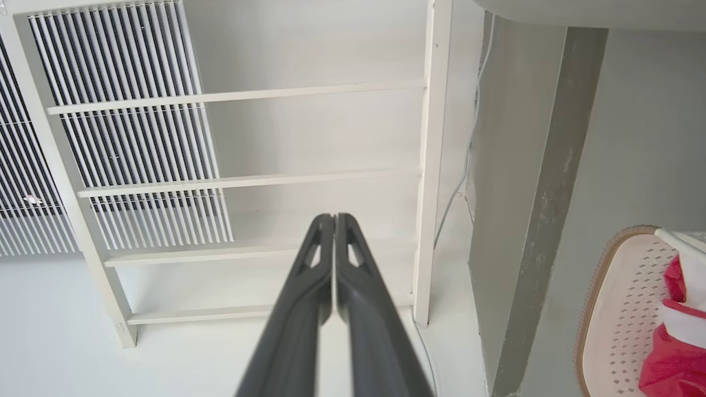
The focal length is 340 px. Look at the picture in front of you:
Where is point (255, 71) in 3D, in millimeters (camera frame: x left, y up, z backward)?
(272, 358, -921)

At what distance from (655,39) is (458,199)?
697mm

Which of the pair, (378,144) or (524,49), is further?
(378,144)

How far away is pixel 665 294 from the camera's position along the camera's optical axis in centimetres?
46.0

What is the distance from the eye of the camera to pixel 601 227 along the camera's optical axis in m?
0.630

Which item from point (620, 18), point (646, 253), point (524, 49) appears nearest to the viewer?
point (620, 18)

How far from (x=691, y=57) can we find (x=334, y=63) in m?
0.718

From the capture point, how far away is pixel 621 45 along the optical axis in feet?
1.800

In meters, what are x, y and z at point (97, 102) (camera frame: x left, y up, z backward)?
(0.580, 0.220, -0.706)

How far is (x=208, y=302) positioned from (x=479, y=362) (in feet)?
2.640

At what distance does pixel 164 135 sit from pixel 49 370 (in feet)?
2.691

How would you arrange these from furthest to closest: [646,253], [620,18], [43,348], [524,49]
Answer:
[43,348], [524,49], [646,253], [620,18]

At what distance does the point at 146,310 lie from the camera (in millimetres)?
956

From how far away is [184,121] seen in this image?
763 mm

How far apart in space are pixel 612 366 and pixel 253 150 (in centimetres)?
93.1

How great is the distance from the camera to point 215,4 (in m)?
0.832

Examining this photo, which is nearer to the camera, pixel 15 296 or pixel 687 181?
pixel 687 181

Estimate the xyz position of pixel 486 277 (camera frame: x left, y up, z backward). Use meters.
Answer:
(-0.362, -0.214, -0.949)

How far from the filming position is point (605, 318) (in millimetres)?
476

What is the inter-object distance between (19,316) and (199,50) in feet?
3.333

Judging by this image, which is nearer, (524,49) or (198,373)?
(524,49)

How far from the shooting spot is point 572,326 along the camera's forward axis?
724 mm

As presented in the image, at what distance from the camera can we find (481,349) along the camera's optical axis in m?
0.996
